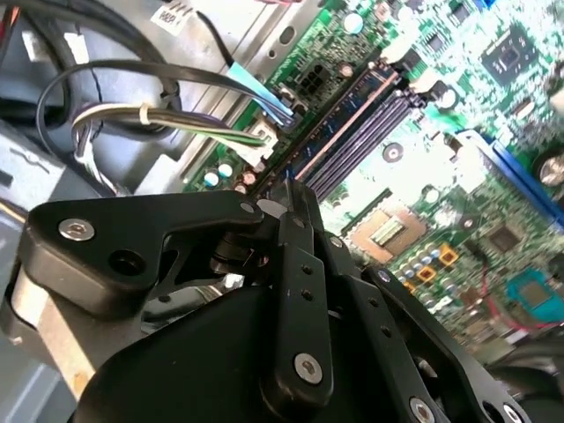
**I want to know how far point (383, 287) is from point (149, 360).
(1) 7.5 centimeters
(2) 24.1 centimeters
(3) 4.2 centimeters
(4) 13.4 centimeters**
(1)

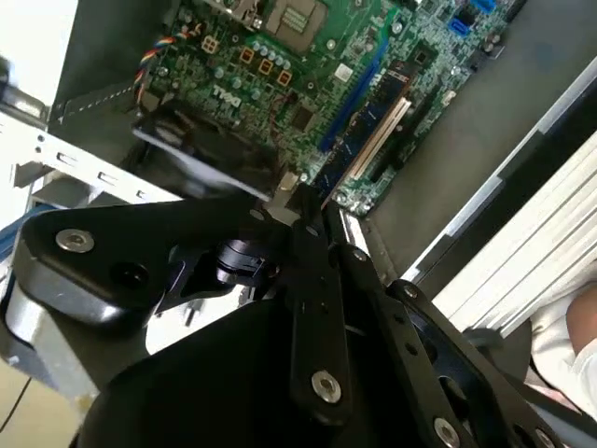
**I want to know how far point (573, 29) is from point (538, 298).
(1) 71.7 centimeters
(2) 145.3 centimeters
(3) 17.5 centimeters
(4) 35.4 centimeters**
(4)

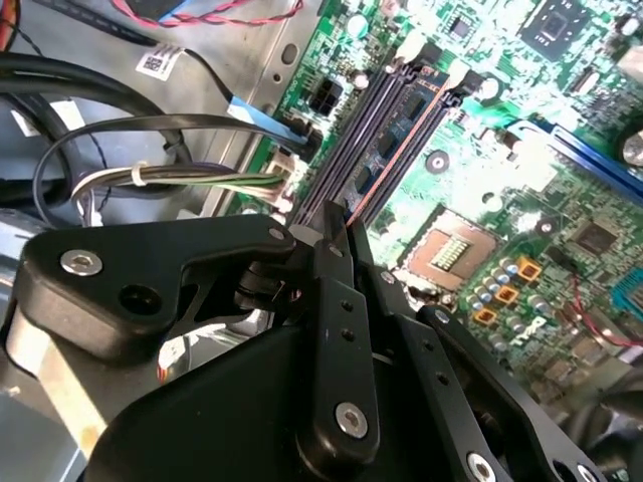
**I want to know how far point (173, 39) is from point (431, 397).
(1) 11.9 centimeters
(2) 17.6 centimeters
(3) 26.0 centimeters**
(2)

